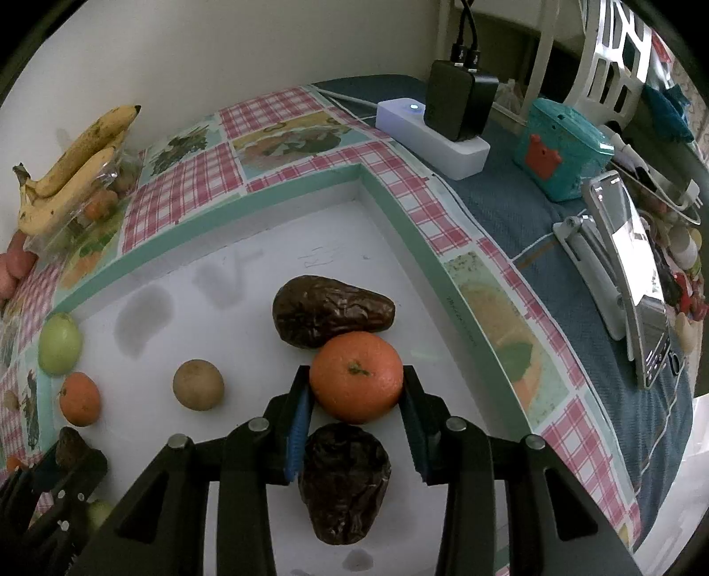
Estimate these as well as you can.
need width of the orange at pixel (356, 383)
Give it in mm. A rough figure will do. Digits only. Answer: 37
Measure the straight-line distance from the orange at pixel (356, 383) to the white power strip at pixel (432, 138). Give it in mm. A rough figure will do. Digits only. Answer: 206
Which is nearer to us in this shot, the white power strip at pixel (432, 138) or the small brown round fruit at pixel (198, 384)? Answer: small brown round fruit
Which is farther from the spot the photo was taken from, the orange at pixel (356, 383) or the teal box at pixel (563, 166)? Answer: teal box
